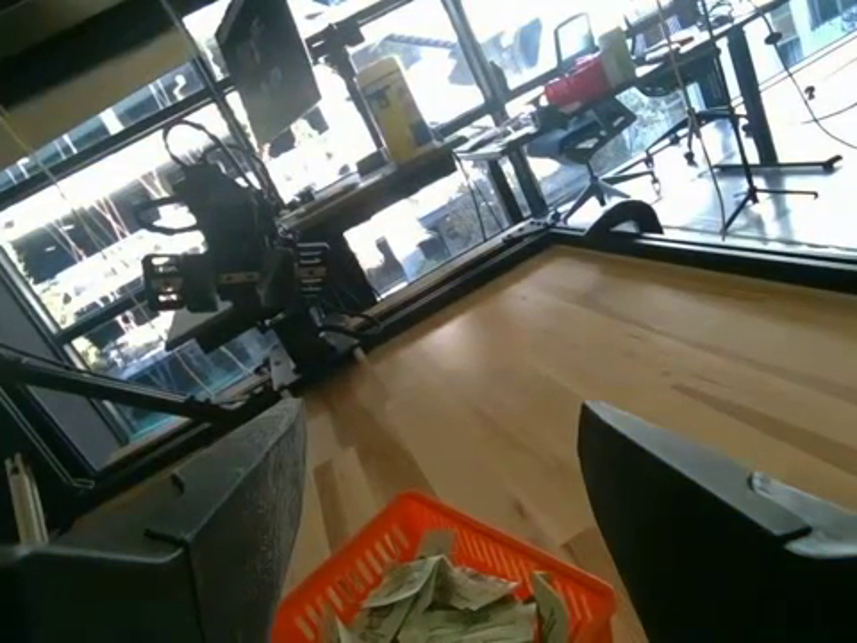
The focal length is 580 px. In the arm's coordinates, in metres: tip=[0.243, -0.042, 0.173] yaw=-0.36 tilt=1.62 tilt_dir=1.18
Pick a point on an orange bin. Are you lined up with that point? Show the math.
Orange bin: at (440, 581)
Where the gripper would land if lowered straight down: below the image
Gap right in the image ≈ -0.059 m
Gap up in the image ≈ 0.133 m
Image right, in the arm's axes = (cos(yaw), sin(yaw)) = (cos(-0.36), sin(-0.36)) = (0.936, -0.352)
Image up, in the arm's axes = (-sin(yaw), cos(yaw)) = (0.352, 0.936)
Move = gap right × image right + gap up × image up = -0.059 × (0.936, -0.352) + 0.133 × (0.352, 0.936) = (-0.008, 0.145) m
Target = tip + move = (0.243, -0.042) + (-0.008, 0.145) = (0.235, 0.103) m
Length of the move = √((-0.008)² + 0.145²) = 0.145 m
Lined up (within 0.02 m)? 0.145 ≥ 0.02, so no
